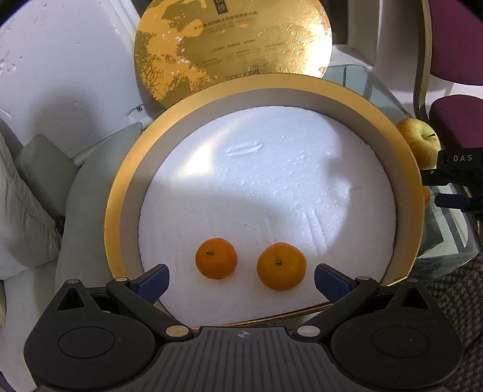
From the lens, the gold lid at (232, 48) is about 12.2in away.
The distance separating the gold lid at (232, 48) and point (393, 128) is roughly 11.1in.
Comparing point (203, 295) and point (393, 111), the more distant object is point (393, 111).
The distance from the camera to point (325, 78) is 16.5in.
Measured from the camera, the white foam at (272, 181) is 11.1in away.
